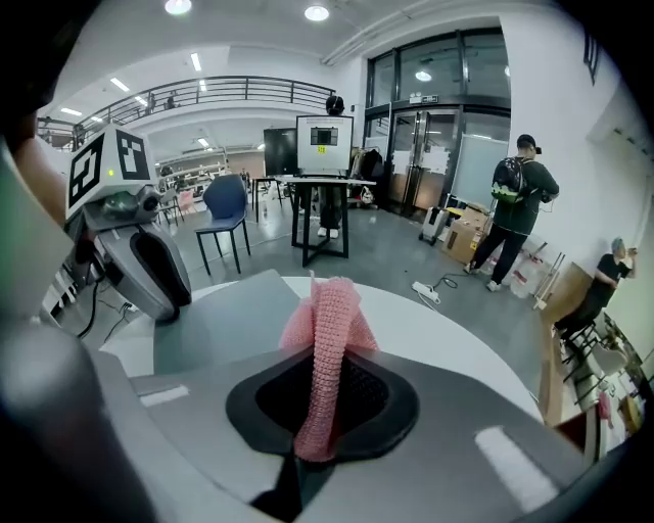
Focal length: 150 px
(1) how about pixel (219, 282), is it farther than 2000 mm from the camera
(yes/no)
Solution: No.
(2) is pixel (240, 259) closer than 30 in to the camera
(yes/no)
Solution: No.
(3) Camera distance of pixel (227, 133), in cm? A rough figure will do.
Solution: 338
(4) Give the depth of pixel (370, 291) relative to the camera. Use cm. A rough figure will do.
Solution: 20
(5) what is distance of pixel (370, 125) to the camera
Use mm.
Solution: 3408
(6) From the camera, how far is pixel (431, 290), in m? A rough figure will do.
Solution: 1.19
